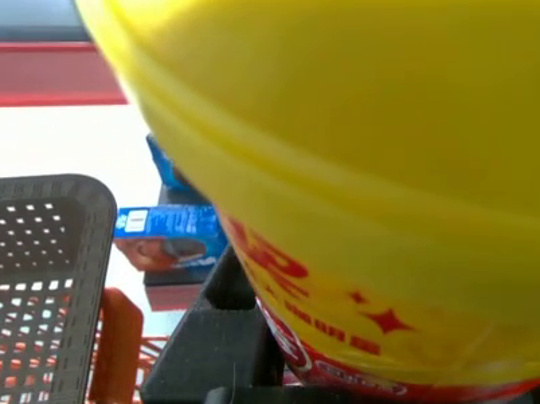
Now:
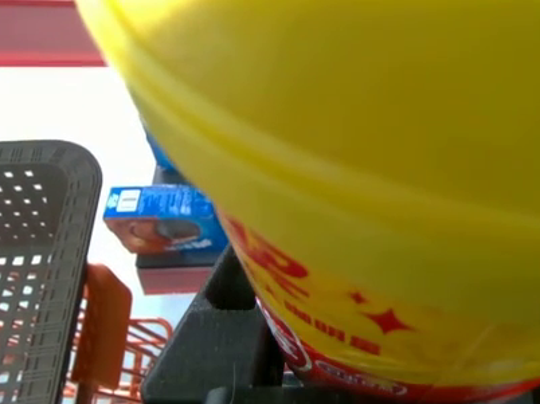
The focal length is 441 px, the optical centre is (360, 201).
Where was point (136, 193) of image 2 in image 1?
[143, 214]
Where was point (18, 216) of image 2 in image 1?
[37, 245]
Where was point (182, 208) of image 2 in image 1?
[187, 227]
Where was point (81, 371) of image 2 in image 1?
[98, 390]
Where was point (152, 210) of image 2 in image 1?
[159, 229]
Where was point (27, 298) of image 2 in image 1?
[46, 321]
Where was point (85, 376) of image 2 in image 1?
[102, 395]
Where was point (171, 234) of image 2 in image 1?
[177, 252]
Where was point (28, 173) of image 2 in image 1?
[48, 206]
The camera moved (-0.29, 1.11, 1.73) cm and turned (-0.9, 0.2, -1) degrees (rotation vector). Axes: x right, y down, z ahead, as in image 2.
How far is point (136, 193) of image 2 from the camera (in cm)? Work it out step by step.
Match in image 1: (143, 214)
Lens distortion: small
Corrected for the turn = (143, 214) rotated by (0.9, -0.2, 1) degrees = (141, 203)
Shift in y = 203 - 193 = 10 px
Pixels from centre = 203 - 201 = 2 px
Depth = (focal length * move down - pixels from centre * move ahead) / shift = (441 * 1.11 - 2 * 1.73) / 10 = (489.51 - 3.46) / 10 = 486.05 / 10 = 48.6 cm
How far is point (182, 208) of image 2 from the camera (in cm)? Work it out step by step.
Match in image 1: (187, 227)
Lens distortion: small
Corrected for the turn = (187, 227) rotated by (0.9, -0.2, 1) degrees = (185, 217)
Shift in y = 217 - 208 = 9 px, too small to triangulate
Depth by eye ~ 48.0 cm
